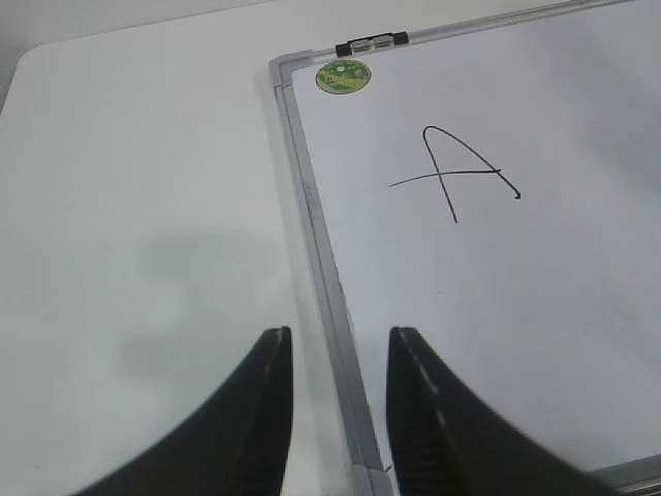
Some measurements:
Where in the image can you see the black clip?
column 372, row 42
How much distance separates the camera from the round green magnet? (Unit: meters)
0.516 m
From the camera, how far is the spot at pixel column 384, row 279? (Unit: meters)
0.370 m
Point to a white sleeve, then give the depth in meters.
white sleeve not visible
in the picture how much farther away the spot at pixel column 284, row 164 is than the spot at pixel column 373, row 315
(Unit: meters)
0.102 m
